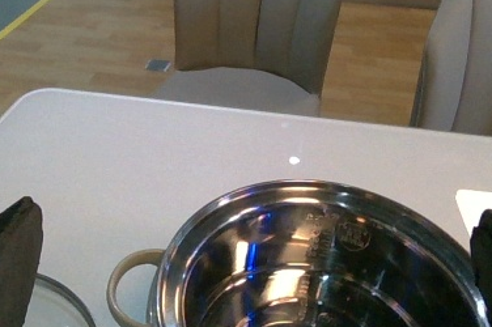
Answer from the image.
Question: Please report the left/right offset of the pot located at (308, 298) from the gripper. I need it in cm.
Answer: 7.9 centimetres to the right

Question: How far forward is the pot located at (308, 298), measured from the fingertips along where the gripper points? I need it in cm.
Answer: ~23.2 centimetres

